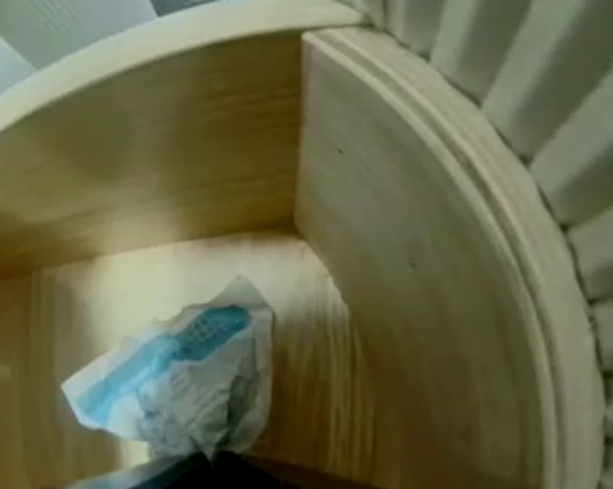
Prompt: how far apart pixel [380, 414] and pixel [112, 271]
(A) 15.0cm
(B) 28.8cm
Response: (A)

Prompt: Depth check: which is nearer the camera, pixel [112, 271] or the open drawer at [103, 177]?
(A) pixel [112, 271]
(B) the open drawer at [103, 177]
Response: (B)

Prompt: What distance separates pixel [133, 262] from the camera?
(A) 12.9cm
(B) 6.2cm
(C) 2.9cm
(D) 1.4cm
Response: (A)

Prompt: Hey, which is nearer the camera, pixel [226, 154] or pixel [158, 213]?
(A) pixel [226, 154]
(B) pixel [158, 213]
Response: (A)

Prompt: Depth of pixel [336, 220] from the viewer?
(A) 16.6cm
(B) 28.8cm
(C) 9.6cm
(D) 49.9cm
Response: (C)

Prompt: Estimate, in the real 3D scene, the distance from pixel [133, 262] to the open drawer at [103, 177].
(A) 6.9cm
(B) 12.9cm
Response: (A)

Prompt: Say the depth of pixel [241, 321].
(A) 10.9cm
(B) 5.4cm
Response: (A)

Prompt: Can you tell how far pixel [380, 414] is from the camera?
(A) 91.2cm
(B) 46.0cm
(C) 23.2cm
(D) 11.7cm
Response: (D)

